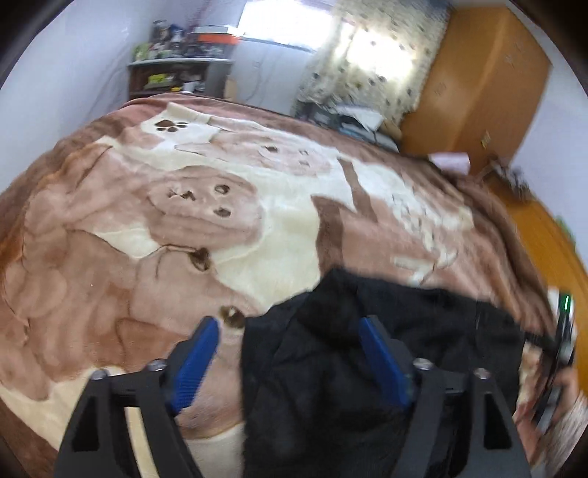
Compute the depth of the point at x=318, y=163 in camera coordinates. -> Roughly 67.1 centimeters
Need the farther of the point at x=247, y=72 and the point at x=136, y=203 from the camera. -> The point at x=247, y=72
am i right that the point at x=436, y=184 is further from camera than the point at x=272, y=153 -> Yes
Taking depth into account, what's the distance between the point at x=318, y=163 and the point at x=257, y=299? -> Roughly 51.7 centimeters
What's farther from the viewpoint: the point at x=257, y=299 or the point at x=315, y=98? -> The point at x=315, y=98
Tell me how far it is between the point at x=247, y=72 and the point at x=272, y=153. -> Roughly 139.3 centimeters
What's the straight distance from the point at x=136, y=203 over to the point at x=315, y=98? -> Roughly 159.4 centimeters
